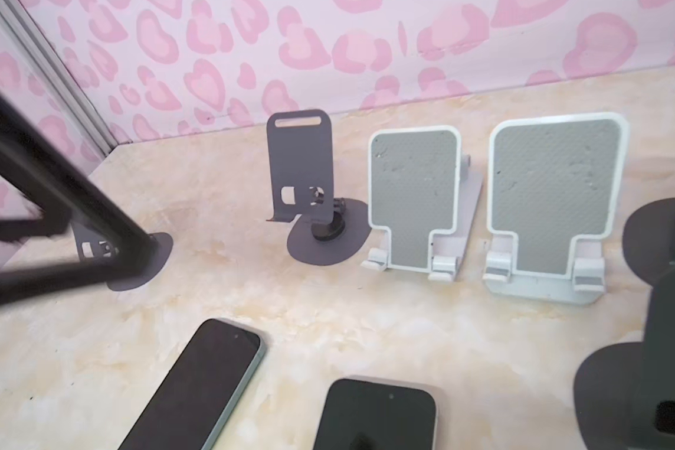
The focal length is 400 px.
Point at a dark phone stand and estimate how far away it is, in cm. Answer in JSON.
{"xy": [342, 235], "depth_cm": 37.0}
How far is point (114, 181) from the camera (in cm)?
64.3
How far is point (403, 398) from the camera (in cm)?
24.4
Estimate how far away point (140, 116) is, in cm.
71.8
